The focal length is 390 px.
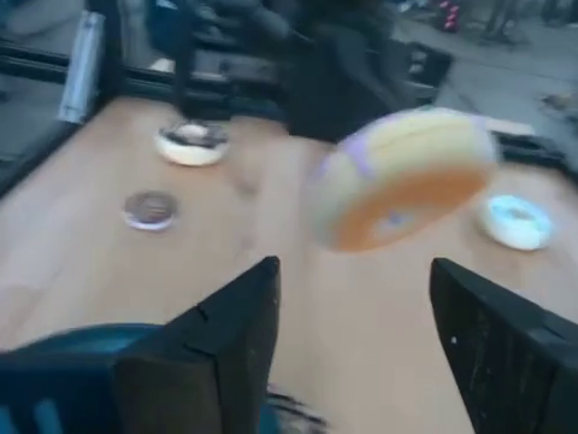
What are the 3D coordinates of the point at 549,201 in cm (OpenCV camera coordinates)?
(38.2, -2.2, 54.1)

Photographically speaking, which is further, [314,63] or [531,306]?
[314,63]

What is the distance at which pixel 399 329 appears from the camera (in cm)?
32.3

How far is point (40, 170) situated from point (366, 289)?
14.51 inches

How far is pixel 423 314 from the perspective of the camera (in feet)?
1.12

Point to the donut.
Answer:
(401, 181)

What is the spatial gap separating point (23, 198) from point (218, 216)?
0.19 metres

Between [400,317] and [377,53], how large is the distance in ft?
0.73

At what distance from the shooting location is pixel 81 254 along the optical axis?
1.136ft

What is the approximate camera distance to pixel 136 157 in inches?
19.01

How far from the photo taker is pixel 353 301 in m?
0.34

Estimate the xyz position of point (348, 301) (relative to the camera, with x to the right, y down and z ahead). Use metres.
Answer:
(0.053, 0.075, 0.341)

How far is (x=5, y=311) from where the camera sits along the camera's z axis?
294 millimetres

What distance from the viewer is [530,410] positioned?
2.38 inches

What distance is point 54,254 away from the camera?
1.124ft

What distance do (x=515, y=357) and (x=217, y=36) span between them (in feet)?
0.60

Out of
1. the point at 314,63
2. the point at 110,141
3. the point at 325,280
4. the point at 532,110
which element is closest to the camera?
the point at 314,63

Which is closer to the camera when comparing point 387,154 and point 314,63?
point 387,154
